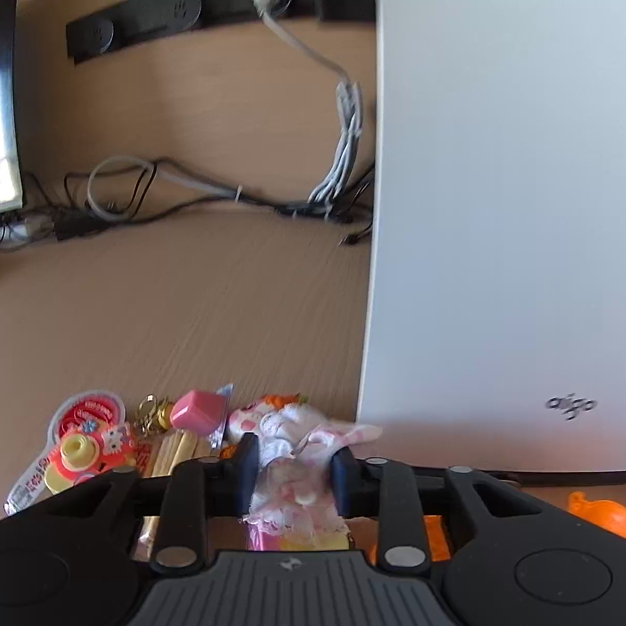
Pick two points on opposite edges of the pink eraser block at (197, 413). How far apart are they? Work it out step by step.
True span ≈ 2.4 cm
Edge pixels: (192, 431), (204, 391)
Span in pixels = √((204 - 192)² + (431 - 391)²) = 42 px
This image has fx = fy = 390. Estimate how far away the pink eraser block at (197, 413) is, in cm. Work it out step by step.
Distance from the camera = focal length · true span / span in pixels = 390 · 2.4 / 42 = 22.3 cm
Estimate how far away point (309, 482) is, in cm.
12.1
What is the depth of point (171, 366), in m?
0.319
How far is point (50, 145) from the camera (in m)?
0.561
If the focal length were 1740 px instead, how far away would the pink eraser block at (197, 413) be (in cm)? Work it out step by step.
Distance from the camera = focal length · true span / span in pixels = 1740 · 2.4 / 42 = 99.4 cm
